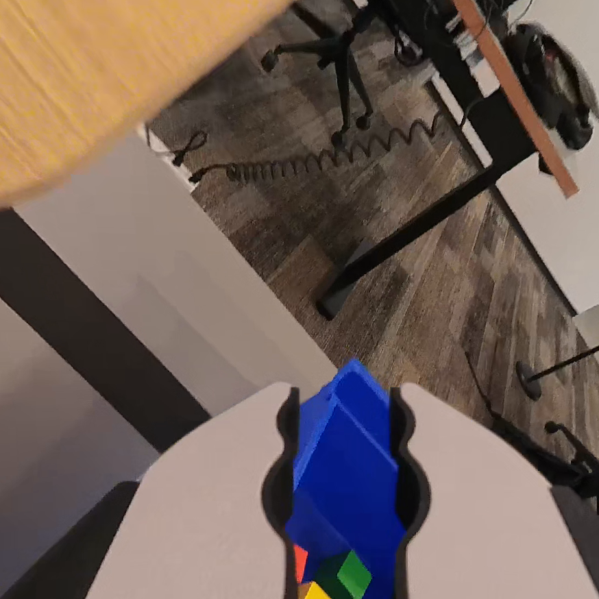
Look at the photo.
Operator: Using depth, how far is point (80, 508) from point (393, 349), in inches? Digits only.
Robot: 75.6
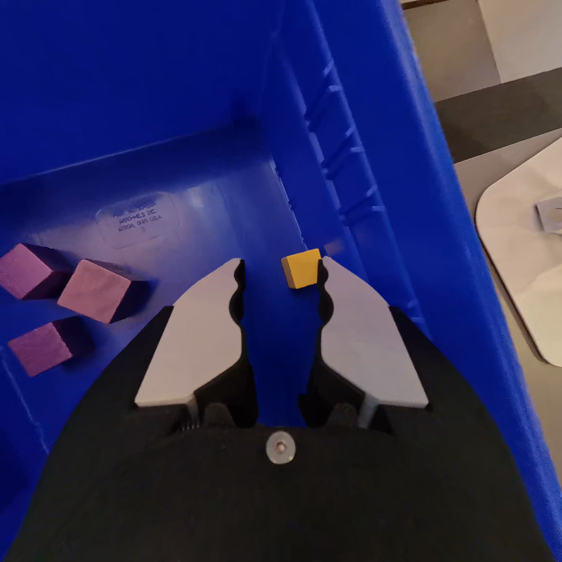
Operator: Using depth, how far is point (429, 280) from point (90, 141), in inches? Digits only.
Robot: 6.8
